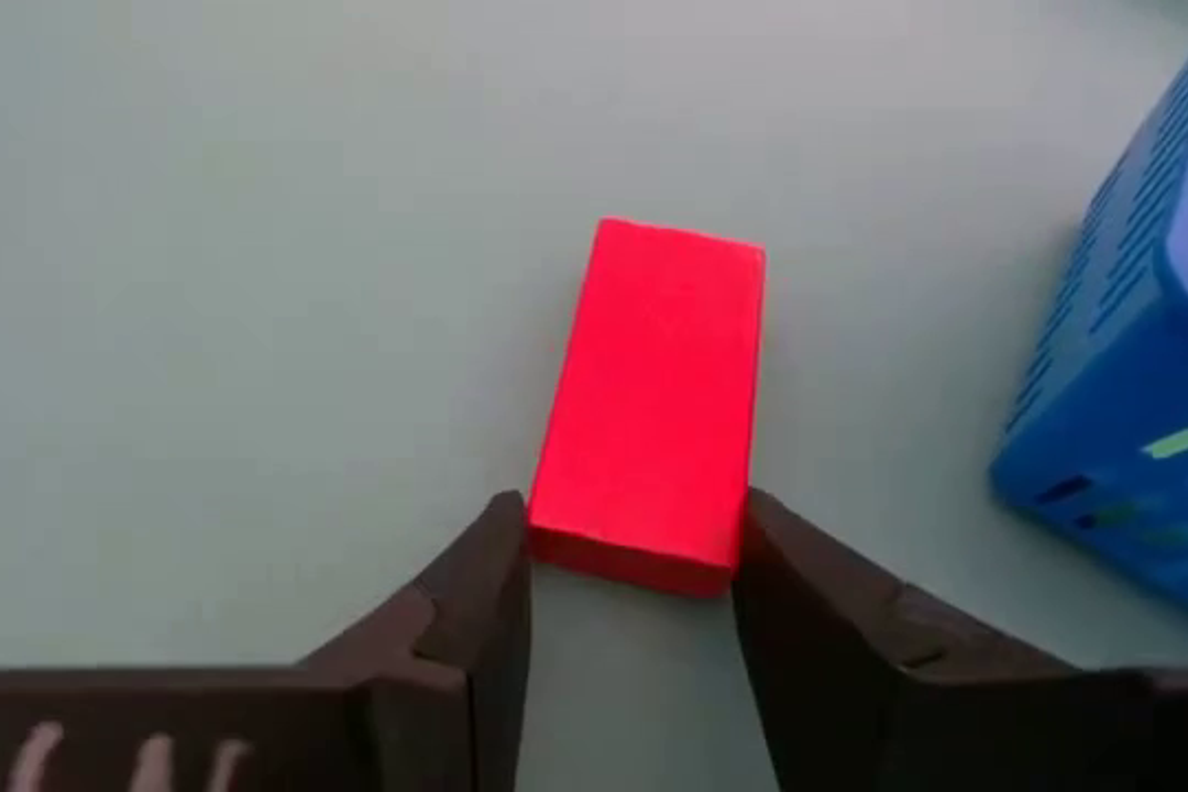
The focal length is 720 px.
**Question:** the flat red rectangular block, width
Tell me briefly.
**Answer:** Best guess: 3.1 cm.

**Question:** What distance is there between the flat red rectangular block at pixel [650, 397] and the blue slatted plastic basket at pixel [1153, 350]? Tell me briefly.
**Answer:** Around 6.3 cm, point to point.

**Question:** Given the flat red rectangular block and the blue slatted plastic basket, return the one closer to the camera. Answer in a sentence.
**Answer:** The blue slatted plastic basket is closer to the camera.

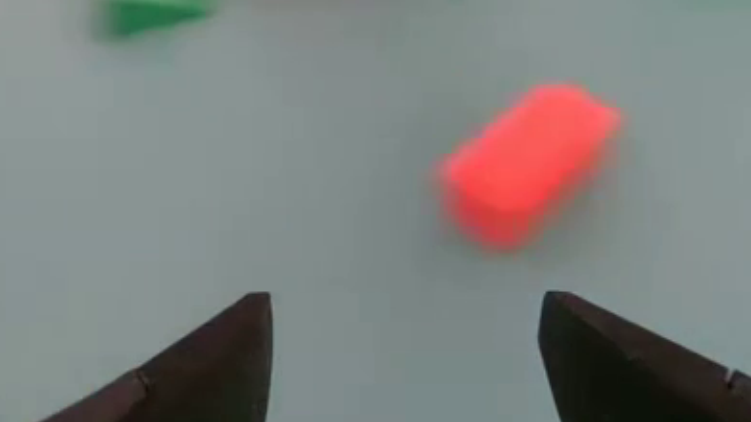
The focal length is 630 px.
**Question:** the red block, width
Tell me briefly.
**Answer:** Best guess: 4.2 cm.

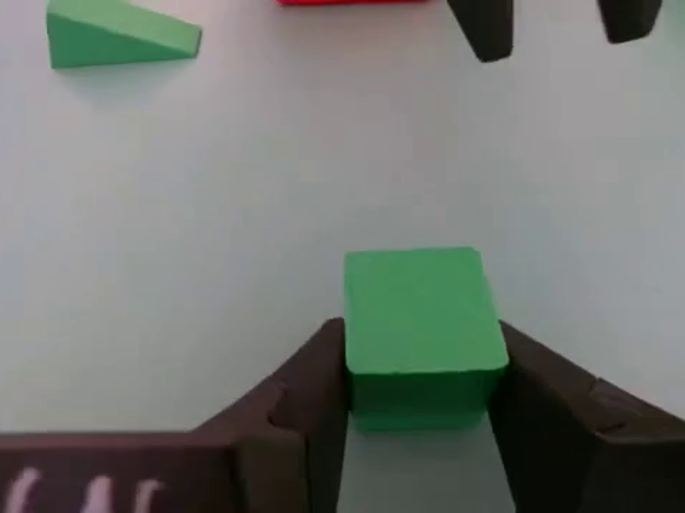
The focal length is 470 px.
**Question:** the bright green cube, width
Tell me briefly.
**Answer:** Best guess: 3.0 cm.

